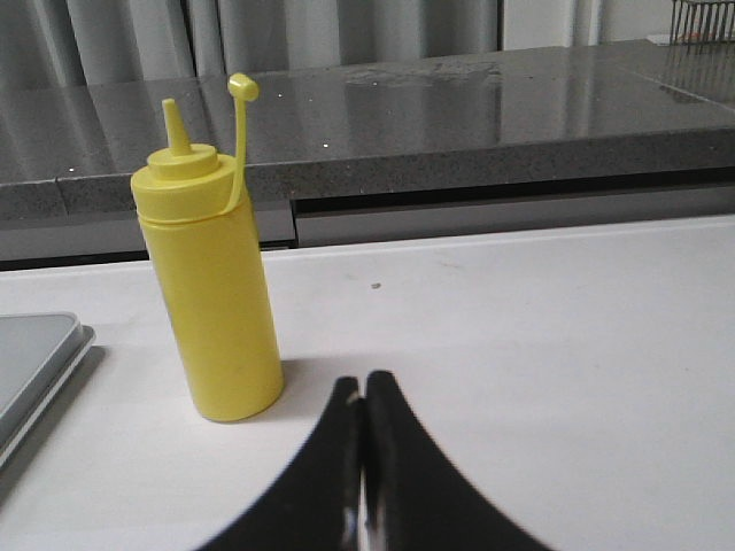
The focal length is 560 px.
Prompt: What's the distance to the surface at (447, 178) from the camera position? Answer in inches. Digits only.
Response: 22.0

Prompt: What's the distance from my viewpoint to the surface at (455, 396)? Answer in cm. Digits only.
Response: 37.9

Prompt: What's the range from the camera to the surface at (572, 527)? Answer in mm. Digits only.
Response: 288

